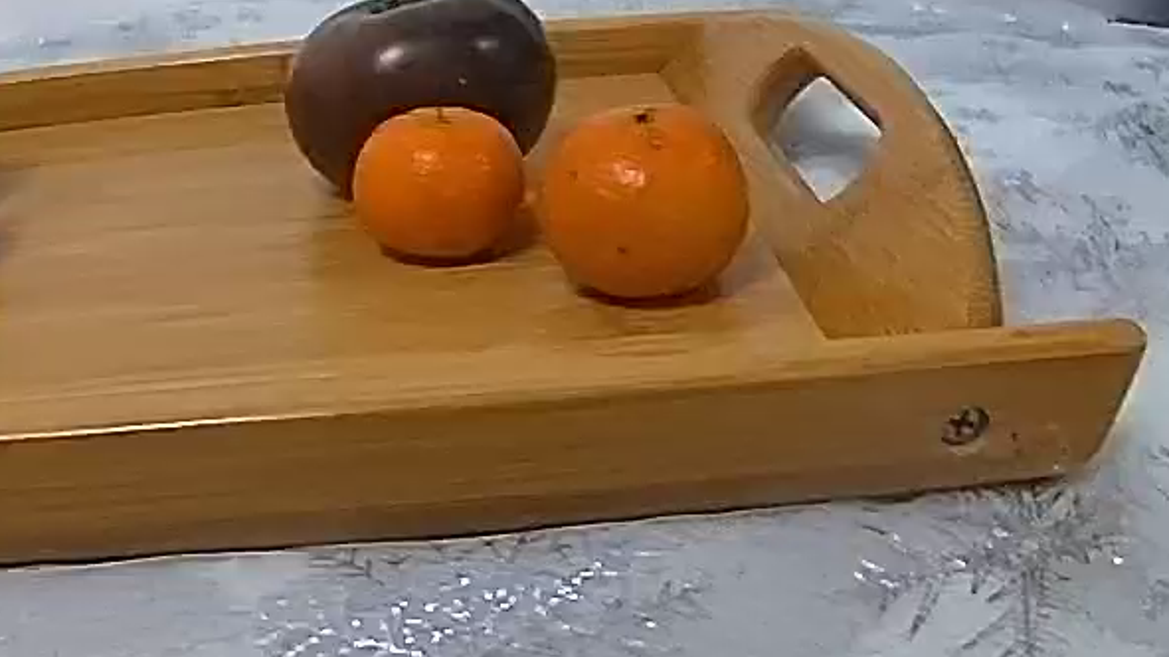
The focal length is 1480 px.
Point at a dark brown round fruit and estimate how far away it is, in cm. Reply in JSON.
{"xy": [424, 42], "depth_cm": 34.3}
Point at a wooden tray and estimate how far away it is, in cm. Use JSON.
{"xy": [173, 347], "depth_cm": 29.8}
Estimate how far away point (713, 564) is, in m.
0.225
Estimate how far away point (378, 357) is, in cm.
28.4
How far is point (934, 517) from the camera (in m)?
0.230
